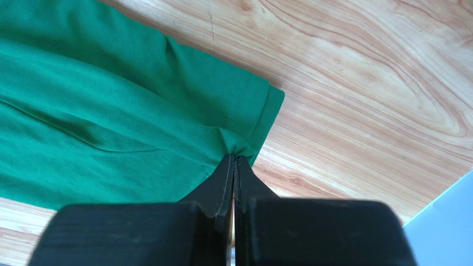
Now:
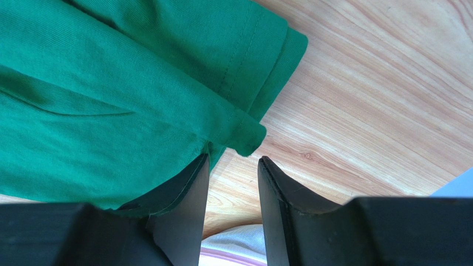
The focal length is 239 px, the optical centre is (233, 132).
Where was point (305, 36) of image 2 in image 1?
[282, 90]
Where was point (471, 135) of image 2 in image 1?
[434, 163]
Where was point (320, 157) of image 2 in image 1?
[306, 182]
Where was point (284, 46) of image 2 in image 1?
[266, 99]
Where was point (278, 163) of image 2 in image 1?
[271, 187]
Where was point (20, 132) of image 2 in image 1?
[74, 162]
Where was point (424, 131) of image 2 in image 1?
[393, 160]
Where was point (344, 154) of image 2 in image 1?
[327, 180]
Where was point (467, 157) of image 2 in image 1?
[437, 181]
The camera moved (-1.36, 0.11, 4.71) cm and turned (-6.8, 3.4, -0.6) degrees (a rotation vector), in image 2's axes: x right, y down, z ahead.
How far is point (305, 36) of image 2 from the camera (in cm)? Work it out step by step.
In image 1: (282, 90)
Lens distortion: small
With the camera's turn undone = (282, 90) rotated by (6.8, -3.4, 0.6) degrees = (269, 61)
Shift in x = 269 − 305 = -36 px
Pixels from centre = 269 − 233 = 36 px
Depth = (focal length × move right − pixels from centre × move ahead) ÷ shift = (239 × (-1.36) − 36 × 4.71) ÷ (-36) = (-325.04 − 169.56) ÷ (-36) = -494.6 ÷ (-36) = 13.7 cm
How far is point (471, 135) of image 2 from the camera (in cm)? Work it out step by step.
In image 1: (434, 163)
Lens distortion: small
With the camera's turn undone = (434, 163) rotated by (6.8, -3.4, 0.6) degrees = (409, 136)
Shift in x = 409 − 471 = -62 px
Pixels from centre = 409 − 233 = 176 px
Depth = (focal length × move right − pixels from centre × move ahead) ÷ shift = (239 × (-1.36) − 176 × 4.71) ÷ (-62) = (-325.04 − 828.96) ÷ (-62) = -1154 ÷ (-62) = 18.6 cm
